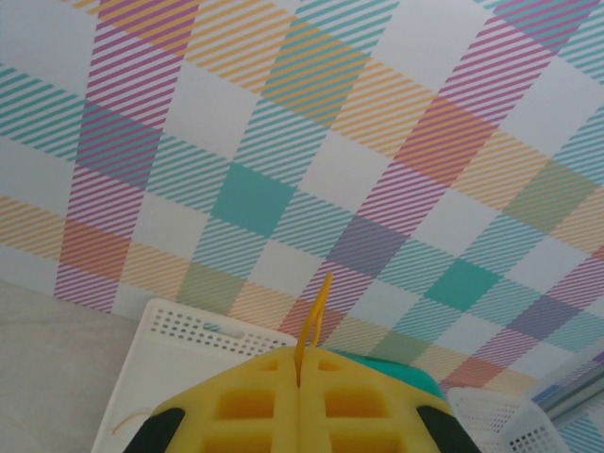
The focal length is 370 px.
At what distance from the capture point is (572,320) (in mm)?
619

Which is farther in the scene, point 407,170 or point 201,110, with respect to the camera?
point 407,170

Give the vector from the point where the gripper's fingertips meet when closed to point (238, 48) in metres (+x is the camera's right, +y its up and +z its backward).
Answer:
(-0.061, 0.220, -0.287)

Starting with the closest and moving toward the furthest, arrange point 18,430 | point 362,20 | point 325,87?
point 362,20 → point 325,87 → point 18,430

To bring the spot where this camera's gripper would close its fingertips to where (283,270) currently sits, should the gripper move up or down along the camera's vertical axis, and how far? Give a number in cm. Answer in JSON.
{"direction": "down", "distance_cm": 2.8}

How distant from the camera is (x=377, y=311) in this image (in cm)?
60.2

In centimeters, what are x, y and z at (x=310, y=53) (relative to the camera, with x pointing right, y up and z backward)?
(1.5, 18.1, -38.3)

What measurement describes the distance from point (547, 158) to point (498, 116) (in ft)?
0.303

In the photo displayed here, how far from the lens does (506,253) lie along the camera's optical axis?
0.535 metres

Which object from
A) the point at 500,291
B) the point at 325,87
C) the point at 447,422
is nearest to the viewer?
the point at 447,422

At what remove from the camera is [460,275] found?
0.558 meters

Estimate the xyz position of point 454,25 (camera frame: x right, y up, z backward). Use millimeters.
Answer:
(158, 202, -368)

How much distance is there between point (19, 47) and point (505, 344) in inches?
32.09

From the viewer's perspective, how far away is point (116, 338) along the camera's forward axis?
0.573m

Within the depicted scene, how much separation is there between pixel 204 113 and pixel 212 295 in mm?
287

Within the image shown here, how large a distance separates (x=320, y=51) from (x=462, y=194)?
0.840 ft

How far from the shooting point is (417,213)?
0.495 m

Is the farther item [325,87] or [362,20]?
[325,87]

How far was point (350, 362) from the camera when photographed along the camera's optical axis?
79 millimetres

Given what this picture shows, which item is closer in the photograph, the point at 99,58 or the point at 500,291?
the point at 99,58

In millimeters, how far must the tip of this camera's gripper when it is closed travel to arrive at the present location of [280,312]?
520

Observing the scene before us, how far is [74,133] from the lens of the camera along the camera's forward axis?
1.412ft

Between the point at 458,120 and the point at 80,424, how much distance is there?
1.947 ft

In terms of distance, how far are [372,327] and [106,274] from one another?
43.2 cm

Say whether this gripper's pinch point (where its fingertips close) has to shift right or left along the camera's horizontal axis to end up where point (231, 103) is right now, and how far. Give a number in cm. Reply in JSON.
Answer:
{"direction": "left", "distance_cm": 7.3}

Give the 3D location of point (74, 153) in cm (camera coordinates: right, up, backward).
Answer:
(-26.9, 9.0, -44.4)

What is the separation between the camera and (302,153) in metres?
0.446
